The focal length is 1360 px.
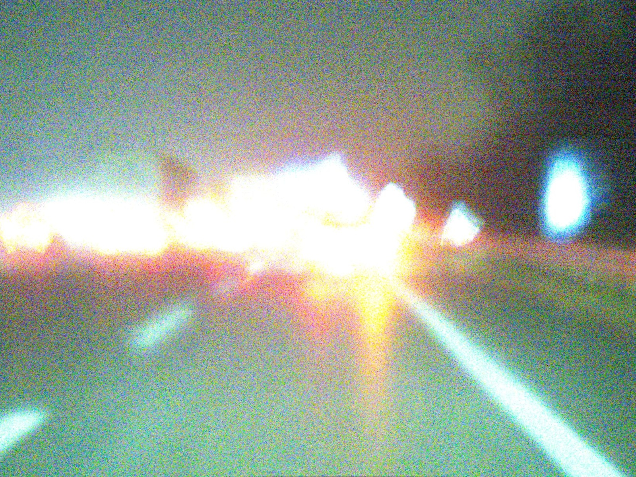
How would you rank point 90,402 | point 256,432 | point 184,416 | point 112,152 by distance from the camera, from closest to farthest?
point 256,432 < point 184,416 < point 90,402 < point 112,152

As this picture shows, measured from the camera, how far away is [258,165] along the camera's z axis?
76.7 meters

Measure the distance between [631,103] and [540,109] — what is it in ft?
8.08

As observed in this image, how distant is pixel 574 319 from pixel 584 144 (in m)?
4.79

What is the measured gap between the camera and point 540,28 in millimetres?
37194

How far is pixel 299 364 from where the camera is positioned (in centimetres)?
1399

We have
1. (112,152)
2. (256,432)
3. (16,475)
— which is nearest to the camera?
(16,475)

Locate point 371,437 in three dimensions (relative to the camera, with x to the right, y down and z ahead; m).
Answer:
(0.37, 1.36, 9.37)

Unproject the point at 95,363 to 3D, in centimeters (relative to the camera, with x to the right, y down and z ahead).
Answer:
(-231, 129, 1417)

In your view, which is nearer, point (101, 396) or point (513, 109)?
point (101, 396)

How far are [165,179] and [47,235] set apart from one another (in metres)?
5.16

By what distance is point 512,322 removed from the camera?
124 feet

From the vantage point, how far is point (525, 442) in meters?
9.41

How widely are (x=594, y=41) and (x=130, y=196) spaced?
22225 mm

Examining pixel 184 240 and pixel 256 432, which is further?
pixel 184 240

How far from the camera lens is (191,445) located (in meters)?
9.18

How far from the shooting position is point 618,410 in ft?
35.7

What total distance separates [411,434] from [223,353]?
18.5ft

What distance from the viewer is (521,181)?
37.7 metres

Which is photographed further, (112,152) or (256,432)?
(112,152)

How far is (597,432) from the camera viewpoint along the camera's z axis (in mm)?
9554

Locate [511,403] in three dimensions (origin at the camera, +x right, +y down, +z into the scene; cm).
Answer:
(163, 138, 1148)

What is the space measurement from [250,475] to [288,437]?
1.37 meters
